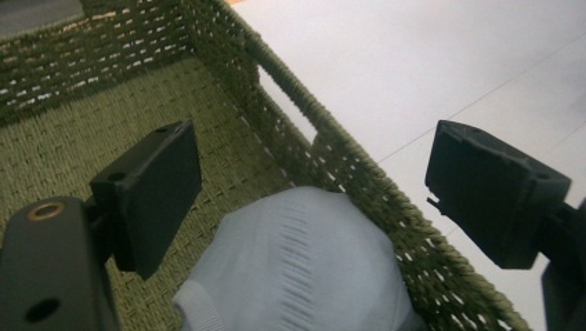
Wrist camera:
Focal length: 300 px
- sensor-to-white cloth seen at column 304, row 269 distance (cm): 16
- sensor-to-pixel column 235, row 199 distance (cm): 27
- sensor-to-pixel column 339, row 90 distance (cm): 35
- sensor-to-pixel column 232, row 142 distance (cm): 30
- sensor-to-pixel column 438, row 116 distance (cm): 34
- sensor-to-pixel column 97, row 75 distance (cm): 32
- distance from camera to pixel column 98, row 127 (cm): 30
